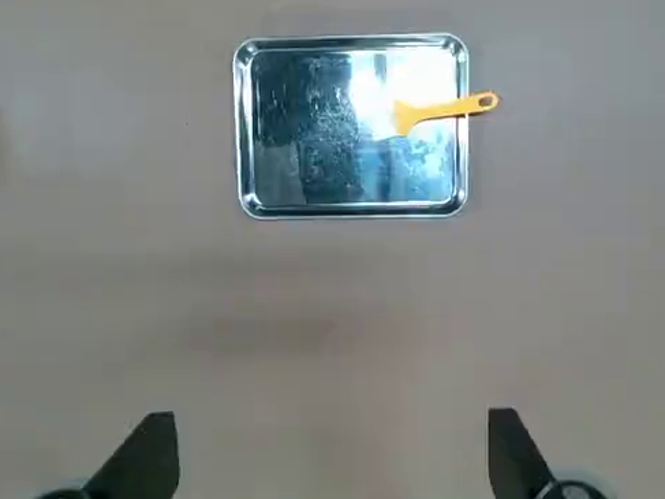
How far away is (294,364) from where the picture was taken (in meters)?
0.671

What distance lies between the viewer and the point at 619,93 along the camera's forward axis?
22.65 inches

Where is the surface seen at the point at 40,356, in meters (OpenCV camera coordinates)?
(-0.373, 0.135, 0.704)

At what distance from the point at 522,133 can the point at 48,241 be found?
0.590 metres

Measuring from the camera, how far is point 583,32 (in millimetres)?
568

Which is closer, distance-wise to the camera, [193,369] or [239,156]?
[239,156]

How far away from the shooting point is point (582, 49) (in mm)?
572

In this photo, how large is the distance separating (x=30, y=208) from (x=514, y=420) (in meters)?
0.691

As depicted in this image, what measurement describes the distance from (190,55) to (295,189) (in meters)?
0.198

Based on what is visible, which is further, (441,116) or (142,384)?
(142,384)

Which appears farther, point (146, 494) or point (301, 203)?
point (301, 203)

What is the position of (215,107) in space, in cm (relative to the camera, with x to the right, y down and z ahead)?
(-13.8, -16.8, 62.5)

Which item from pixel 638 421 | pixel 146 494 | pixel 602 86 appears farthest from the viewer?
pixel 638 421

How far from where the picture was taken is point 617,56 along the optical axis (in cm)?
56.8

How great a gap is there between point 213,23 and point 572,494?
2.051 feet

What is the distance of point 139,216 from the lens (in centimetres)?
65.8

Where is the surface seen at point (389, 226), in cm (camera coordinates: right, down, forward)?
(6.9, -2.8, 62.9)

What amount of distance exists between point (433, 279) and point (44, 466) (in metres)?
0.567

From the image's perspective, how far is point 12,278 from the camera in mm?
689

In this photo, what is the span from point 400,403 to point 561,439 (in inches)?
8.15

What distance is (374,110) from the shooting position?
606 mm

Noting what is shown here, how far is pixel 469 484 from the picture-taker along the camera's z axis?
67.5 centimetres

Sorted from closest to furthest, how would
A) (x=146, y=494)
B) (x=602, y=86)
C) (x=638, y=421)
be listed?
(x=146, y=494)
(x=602, y=86)
(x=638, y=421)
